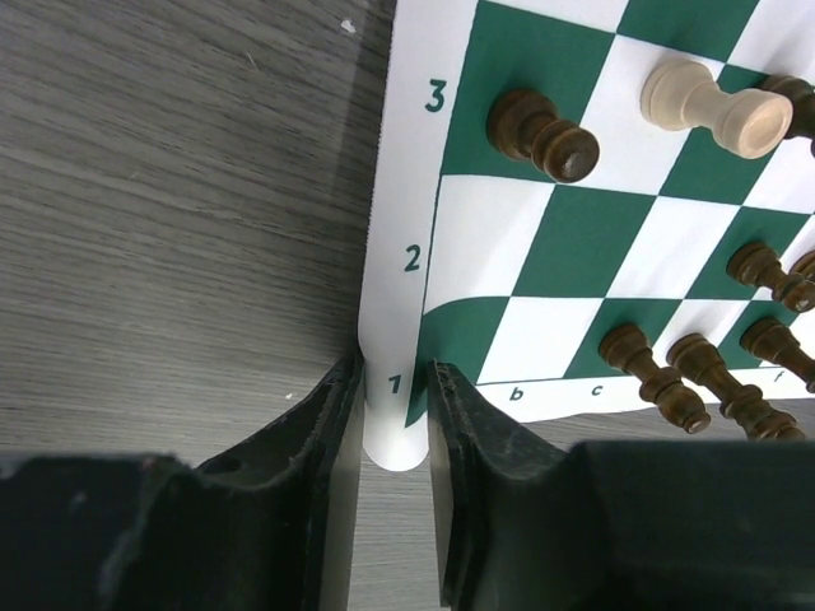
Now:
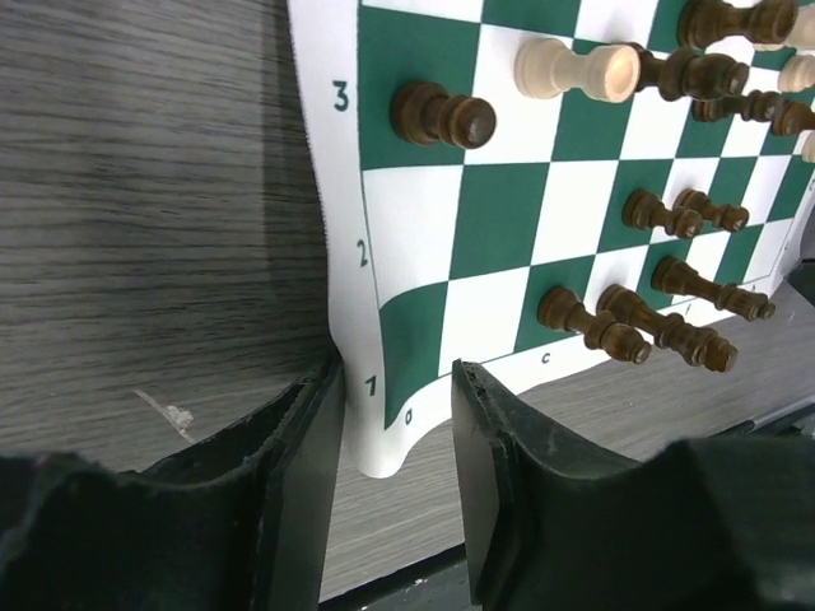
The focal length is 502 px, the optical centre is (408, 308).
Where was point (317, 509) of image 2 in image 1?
on the gripper
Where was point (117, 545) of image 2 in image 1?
on the gripper
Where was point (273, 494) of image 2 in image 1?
on the gripper
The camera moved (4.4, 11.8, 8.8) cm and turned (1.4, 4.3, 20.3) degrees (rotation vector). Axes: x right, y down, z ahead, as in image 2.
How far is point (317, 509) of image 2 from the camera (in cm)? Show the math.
Same point in image 1: it moves with the camera, so can't triangulate
Depth ≈ 10.3 cm
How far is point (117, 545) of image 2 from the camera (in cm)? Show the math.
Same point in image 1: it moves with the camera, so can't triangulate
Depth ≈ 3.6 cm
